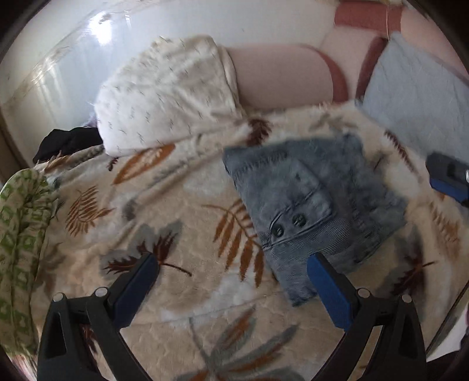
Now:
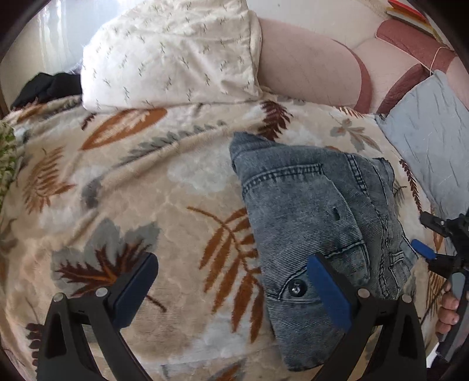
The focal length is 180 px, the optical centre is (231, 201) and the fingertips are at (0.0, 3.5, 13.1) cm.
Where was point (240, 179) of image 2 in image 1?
[232, 176]
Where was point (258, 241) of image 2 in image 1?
[249, 210]
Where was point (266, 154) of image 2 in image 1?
[244, 154]
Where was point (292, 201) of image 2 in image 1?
[265, 178]
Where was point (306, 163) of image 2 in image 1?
[274, 152]
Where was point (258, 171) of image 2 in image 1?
[241, 165]
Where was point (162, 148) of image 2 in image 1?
[176, 171]
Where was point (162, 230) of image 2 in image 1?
[184, 223]
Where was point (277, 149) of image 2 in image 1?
[252, 149]
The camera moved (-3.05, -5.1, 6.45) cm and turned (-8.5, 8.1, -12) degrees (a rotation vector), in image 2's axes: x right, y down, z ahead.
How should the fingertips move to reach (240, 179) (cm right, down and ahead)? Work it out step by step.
Same point in image 1: (232, 176)
Lens distortion: small
Without the rotation = (232, 176) rotated by (8.5, -8.1, 12) degrees = (214, 146)
Shift in y = 146 - 179 = -33 px
Pixels from centre = 146 - 201 = -55 px
Depth = (focal length × move down - pixels from centre × move ahead) / shift = (180 × (-5.1) - (-55) × 6.45) / (-33) = (-918 - (-354.75)) / (-33) = -563.25 / (-33) = 17.1 cm
Right of the camera = (x - centre x) × depth / focal length = (240 - 231) × 17.1 / 180 = 0.9 cm
Down from the camera = (y - centre y) × depth / focal length = (179 - 201) × 17.1 / 180 = -2.1 cm
Offset = (right, down, depth) - fingertips = (0.9, -2.1, 17.1) - (0.0, 3.5, 13.1) = (0.9, -5.6, 4.0) cm
Between the fingers? no
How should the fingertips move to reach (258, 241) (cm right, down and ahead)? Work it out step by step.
Same point in image 1: (249, 210)
Lens distortion: small
Without the rotation = (249, 210) rotated by (8.5, -8.1, 12) degrees = (224, 184)
Shift in y = 184 - 241 = -57 px
Pixels from centre = 184 - 201 = -17 px
Depth = (focal length × move down - pixels from centre × move ahead) / shift = (180 × (-5.1) - (-17) × 6.45) / (-57) = (-918 - (-109.65)) / (-57) = -808.35 / (-57) = 14.2 cm
Right of the camera = (x - centre x) × depth / focal length = (258 - 231) × 14.2 / 180 = 2.1 cm
Down from the camera = (y - centre y) × depth / focal length = (241 - 201) × 14.2 / 180 = 3.2 cm
Offset = (right, down, depth) - fingertips = (2.1, 3.2, 14.2) - (0.0, 3.5, 13.1) = (2.1, -0.3, 1.1) cm
Between the fingers? maybe
